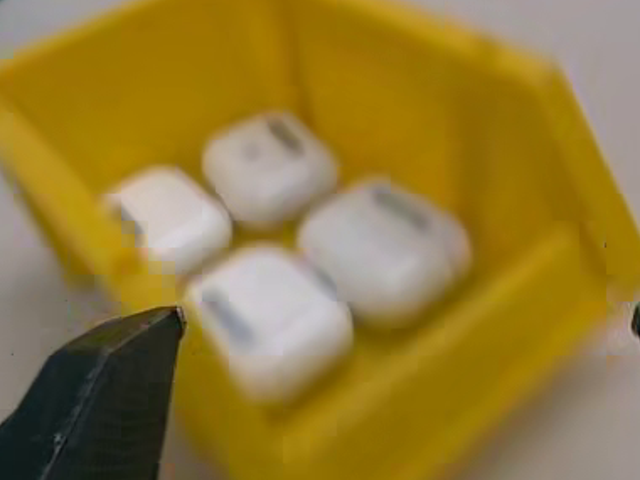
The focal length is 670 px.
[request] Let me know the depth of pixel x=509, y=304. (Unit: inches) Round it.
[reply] 6 in, roughly.
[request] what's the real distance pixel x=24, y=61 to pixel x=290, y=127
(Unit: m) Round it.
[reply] Close to 0.10 m.
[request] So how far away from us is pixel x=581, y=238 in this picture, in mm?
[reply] The depth is 178 mm.
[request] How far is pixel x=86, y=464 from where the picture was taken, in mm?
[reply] Roughly 64 mm from the viewpoint.
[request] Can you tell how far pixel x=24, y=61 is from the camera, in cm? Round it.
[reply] Depth: 23 cm.
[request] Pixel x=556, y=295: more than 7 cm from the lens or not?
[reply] Yep.
